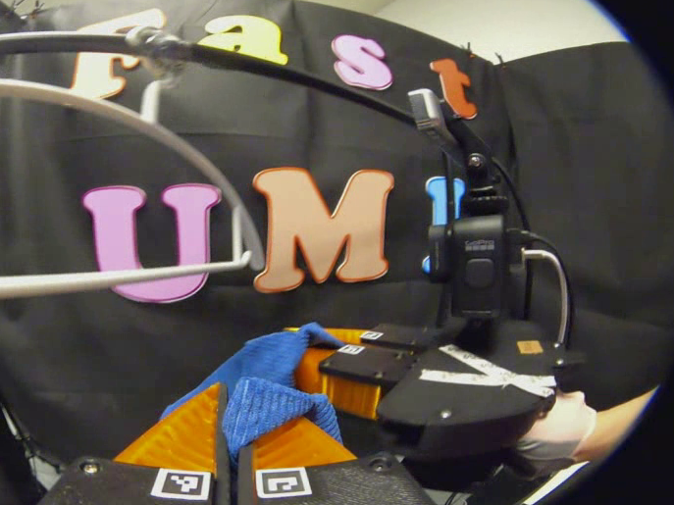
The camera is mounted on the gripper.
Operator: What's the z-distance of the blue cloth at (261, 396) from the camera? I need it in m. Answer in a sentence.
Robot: Seen from the camera, the blue cloth at (261, 396) lies at a depth of 0.107 m.
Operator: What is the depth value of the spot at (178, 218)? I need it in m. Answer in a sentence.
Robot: Along the camera's viewing axis, the spot at (178, 218) is 0.559 m out.
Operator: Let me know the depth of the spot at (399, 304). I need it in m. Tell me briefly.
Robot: The depth at the spot at (399, 304) is 0.770 m.
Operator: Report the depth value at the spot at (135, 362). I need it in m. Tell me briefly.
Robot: The spot at (135, 362) is at a depth of 0.516 m.
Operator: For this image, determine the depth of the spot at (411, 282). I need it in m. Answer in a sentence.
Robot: The spot at (411, 282) appears at a camera distance of 0.778 m.
